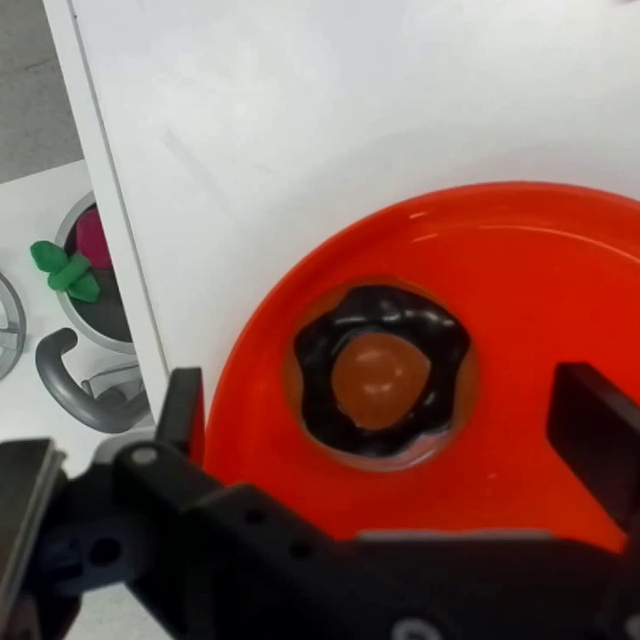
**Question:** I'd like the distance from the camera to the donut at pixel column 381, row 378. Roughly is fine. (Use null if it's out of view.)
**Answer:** 8 inches

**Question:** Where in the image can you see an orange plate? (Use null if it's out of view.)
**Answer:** column 556, row 268

